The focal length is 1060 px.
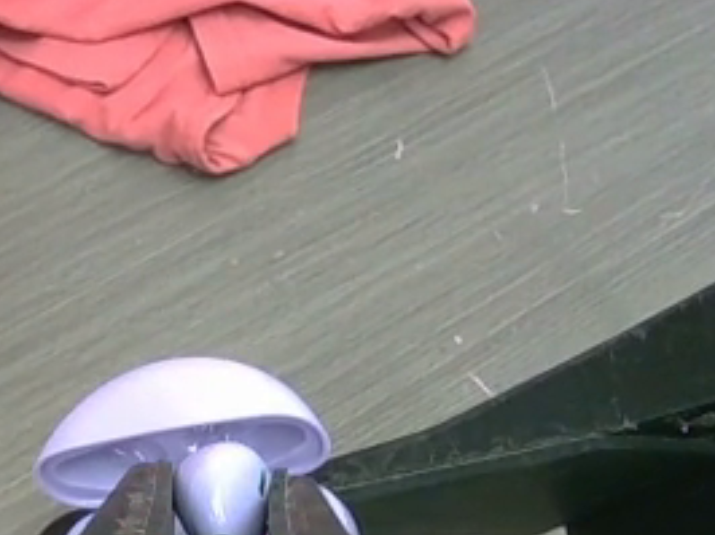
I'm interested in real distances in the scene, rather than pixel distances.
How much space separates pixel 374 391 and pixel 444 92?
18.1 centimetres

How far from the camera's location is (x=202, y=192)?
51.0cm

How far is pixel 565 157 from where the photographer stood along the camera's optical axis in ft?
1.789

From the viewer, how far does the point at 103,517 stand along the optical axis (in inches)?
4.64

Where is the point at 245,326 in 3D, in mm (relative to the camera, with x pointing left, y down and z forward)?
(50, 27, 469)

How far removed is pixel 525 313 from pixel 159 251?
0.169 metres

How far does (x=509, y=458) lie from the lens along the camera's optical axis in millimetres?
174

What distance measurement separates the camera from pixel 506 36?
1.944ft

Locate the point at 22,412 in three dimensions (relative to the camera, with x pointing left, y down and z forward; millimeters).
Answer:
(142, 61, 431)

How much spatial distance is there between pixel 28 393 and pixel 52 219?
9.4cm

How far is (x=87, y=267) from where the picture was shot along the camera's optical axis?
0.478 meters

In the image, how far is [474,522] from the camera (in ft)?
0.644

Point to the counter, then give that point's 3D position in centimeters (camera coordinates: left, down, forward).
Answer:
[657, 130], at (-14.9, -6.7, 56.2)

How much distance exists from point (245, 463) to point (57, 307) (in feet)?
1.152

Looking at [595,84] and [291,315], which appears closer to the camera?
[291,315]

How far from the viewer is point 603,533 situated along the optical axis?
207mm

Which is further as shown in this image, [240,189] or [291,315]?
[240,189]

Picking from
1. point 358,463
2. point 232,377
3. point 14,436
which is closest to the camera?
point 232,377

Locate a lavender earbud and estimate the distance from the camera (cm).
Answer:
[227,501], 13.0 cm
